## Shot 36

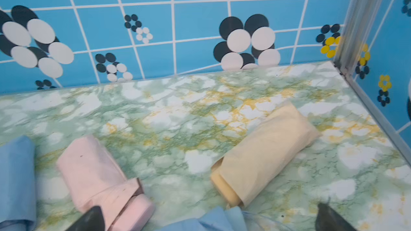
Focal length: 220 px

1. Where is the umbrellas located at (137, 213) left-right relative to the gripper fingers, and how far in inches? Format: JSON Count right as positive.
{"right_in": -3.4}
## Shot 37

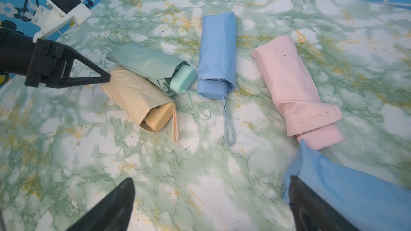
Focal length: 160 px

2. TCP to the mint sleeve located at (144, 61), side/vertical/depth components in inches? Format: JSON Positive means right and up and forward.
{"right_in": -4.8, "up_in": 0.5, "forward_in": 9.0}
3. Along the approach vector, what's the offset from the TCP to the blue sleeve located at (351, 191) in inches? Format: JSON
{"result_in": 1.8}
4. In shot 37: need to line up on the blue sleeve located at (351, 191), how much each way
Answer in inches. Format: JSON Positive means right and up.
{"right_in": 5.9, "up_in": -2.7}
